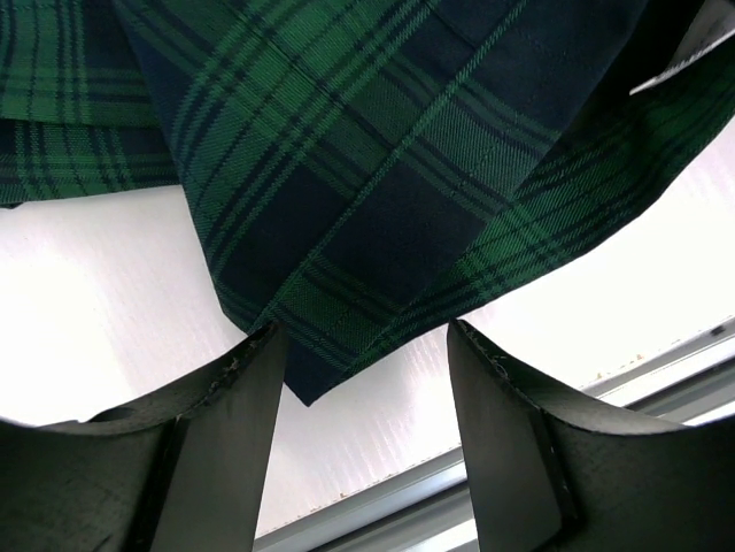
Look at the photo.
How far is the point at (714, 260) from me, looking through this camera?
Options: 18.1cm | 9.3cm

18.1cm

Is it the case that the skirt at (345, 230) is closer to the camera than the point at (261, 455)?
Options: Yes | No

No

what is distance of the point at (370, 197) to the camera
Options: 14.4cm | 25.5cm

14.4cm

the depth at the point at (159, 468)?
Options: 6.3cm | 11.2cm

6.3cm

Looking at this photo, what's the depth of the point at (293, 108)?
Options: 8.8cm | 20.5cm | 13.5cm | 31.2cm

13.5cm

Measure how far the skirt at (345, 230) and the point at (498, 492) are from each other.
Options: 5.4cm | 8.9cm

8.9cm

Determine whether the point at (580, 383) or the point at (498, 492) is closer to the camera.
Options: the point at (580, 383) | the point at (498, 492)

the point at (498, 492)

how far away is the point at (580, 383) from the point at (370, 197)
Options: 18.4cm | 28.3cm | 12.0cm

12.0cm

